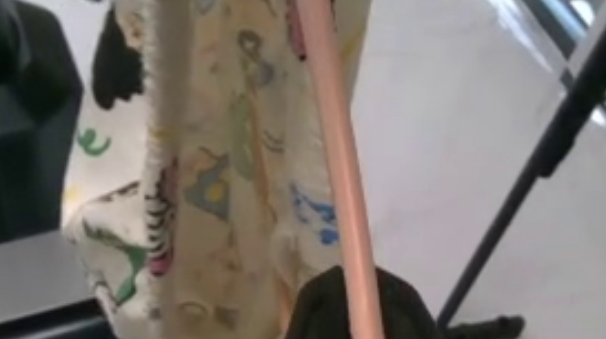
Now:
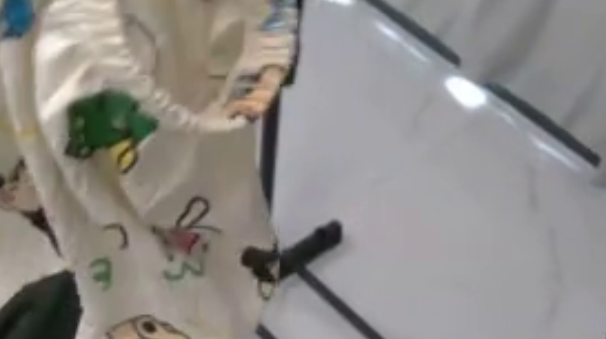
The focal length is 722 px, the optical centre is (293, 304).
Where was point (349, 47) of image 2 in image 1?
[592, 166]
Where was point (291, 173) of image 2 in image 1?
[493, 258]
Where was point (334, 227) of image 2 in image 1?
[517, 321]
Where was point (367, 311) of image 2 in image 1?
out of view
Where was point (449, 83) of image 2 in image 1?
out of view
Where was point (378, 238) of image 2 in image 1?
out of view
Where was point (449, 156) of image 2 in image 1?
out of view
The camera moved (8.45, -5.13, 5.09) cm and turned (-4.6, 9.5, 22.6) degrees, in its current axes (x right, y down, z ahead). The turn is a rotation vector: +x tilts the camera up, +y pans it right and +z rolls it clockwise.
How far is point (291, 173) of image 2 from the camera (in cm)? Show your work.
Same point in image 1: (493, 258)
Lens distortion: small
Corrected for the turn = (493, 258) rotated by (4.6, -9.5, -22.6) degrees = (330, 154)
Shift in x = 330 - 291 = 39 px
Pixels from centre = 330 - 293 = 37 px
Depth = (focal length · move right - pixels from centre · move ahead) / shift = (722 · 8.45 - 37 · 5.09) / 39 = (6100.9 - 188.33) / 39 = 5912.57 / 39 = 151.6 cm
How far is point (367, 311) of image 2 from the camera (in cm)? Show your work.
Same point in image 1: out of view, so can't triangulate
Depth by eye ≈ 132.3 cm
